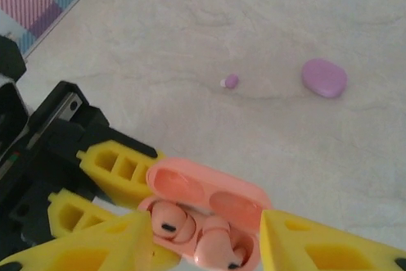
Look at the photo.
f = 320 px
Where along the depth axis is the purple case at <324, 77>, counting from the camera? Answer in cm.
42.0 centimetres
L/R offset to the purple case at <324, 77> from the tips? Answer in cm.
right: 16.0 centimetres
